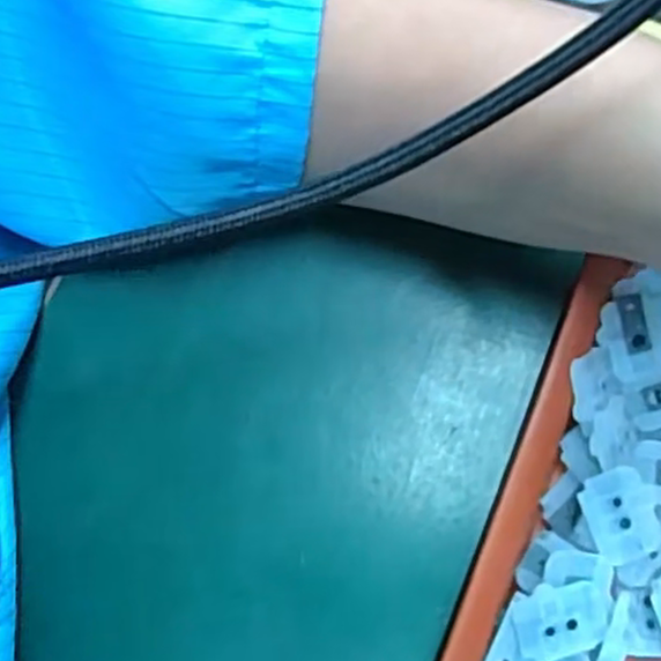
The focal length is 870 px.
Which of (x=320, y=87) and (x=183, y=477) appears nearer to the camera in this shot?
(x=320, y=87)

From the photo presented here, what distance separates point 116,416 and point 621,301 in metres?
0.14

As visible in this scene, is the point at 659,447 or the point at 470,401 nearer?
the point at 659,447

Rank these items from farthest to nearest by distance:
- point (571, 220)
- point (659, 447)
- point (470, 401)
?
point (470, 401)
point (659, 447)
point (571, 220)

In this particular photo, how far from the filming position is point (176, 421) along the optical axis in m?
0.24

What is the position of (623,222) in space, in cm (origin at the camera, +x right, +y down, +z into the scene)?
(6.3, -2.3, 18.1)

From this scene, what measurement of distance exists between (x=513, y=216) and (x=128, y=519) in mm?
129

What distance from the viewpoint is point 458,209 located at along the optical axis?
0.20 metres

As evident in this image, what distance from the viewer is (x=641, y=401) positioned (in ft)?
0.71

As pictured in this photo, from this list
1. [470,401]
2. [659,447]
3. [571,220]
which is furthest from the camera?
[470,401]

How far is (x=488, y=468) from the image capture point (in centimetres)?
23.0

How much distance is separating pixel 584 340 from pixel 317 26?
101mm

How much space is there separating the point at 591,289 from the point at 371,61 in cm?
8.1

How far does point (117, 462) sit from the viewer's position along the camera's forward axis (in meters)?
0.24

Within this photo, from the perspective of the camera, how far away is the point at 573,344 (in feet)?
0.71

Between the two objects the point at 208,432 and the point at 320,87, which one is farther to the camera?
the point at 208,432

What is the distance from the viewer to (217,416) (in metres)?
0.24

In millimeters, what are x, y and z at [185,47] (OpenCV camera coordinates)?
(-31, -61, 191)

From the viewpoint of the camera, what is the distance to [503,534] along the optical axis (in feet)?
0.72

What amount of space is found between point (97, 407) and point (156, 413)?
16mm

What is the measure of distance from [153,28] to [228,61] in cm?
1.7

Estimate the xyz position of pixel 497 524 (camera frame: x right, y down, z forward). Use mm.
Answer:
(43, 49, 219)

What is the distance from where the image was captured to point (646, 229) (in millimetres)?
178
